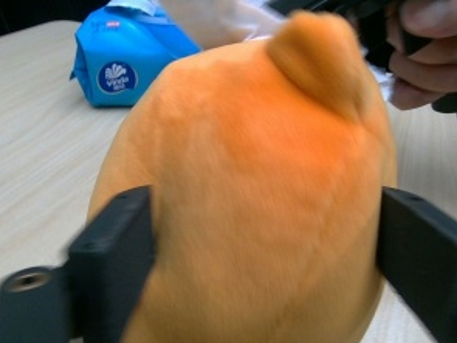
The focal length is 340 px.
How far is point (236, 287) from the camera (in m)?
0.077
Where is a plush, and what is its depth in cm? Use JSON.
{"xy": [254, 140], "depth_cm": 8.0}
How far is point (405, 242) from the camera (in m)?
0.081
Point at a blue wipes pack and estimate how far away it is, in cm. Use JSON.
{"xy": [132, 41], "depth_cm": 29.2}
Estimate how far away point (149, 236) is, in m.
0.083
